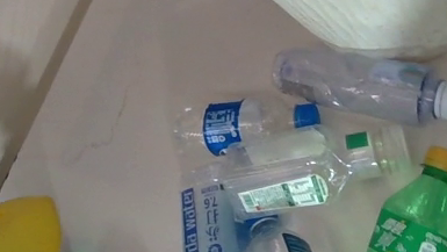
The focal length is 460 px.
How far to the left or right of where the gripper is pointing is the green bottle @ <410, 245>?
right: 101 mm

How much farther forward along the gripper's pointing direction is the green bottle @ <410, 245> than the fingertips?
about 157 mm

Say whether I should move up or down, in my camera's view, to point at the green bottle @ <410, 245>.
down

